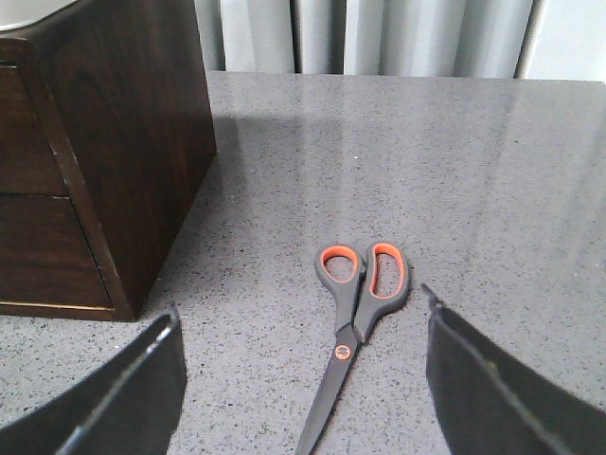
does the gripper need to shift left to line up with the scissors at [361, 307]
No
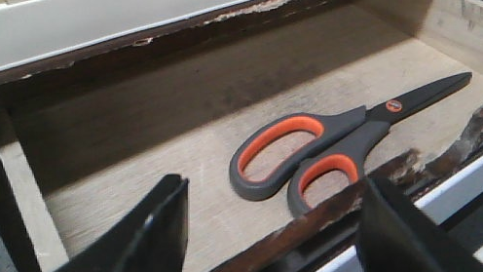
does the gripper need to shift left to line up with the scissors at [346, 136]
No
